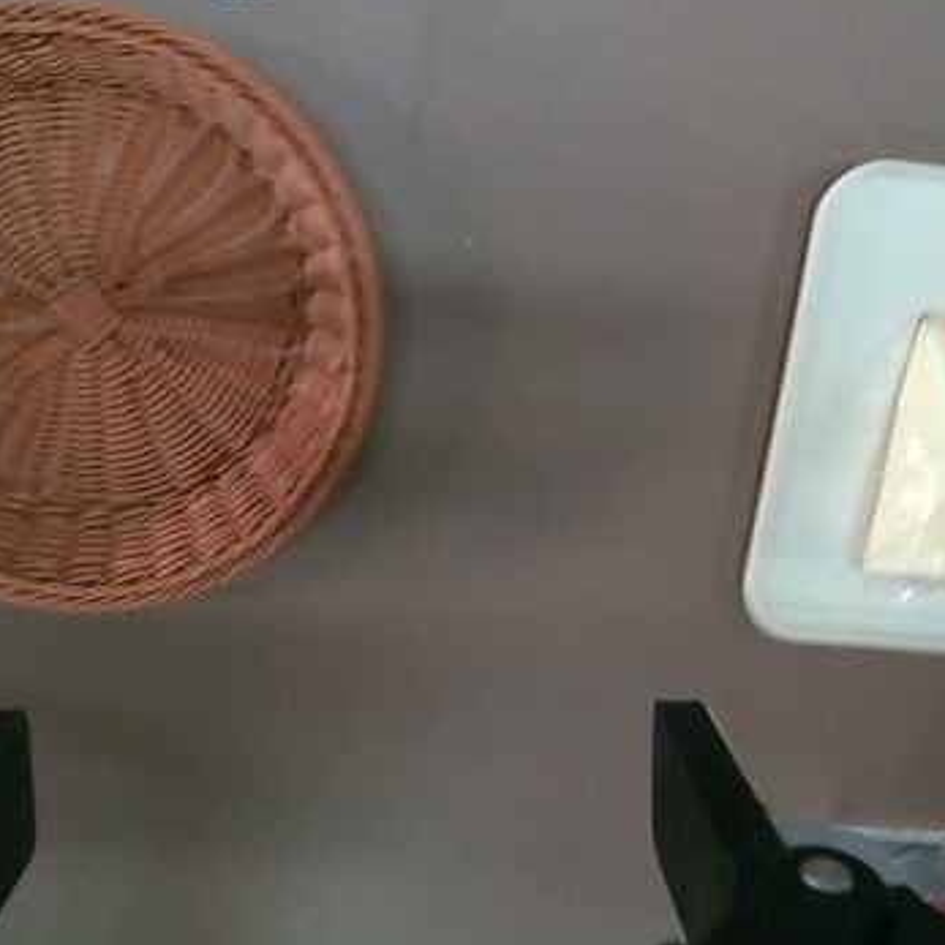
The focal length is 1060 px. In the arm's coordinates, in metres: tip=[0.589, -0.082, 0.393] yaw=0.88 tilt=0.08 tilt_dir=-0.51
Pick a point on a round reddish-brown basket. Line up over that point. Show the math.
Round reddish-brown basket: pixel (66, 300)
Where the gripper would land: (372, 271)
Offset right in the picture ≈ -0.155 m
Offset up in the picture ≈ -0.021 m
Picture right, in the arm's axes = (cos(yaw), sin(yaw)) = (cos(0.88), sin(0.88)) = (0.637, 0.771)
Picture up, in the arm's axes = (-sin(yaw), cos(yaw)) = (-0.771, 0.637)
Move = offset right · picture right + offset up · picture up = -0.155 · (0.637, 0.771) + (-0.021) · (-0.771, 0.637) = (-0.083, -0.133) m
Target = tip + move = (0.589, -0.082) + (-0.083, -0.133) = (0.506, -0.215) m
Length of the move = √((-0.083)² + (-0.133)²) = 0.157 m
Lined up to begin with (within 0.02 m)? 0.157 ≥ 0.02, so no
